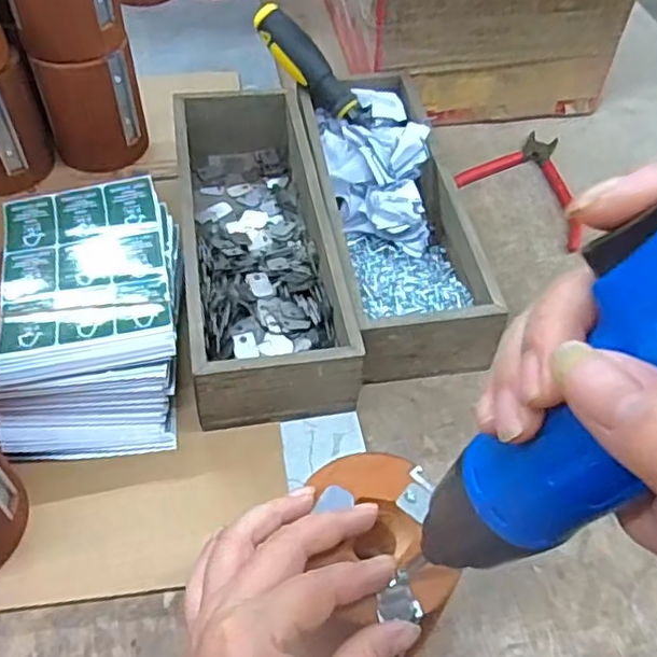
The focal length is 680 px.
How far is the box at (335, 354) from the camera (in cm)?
50.5
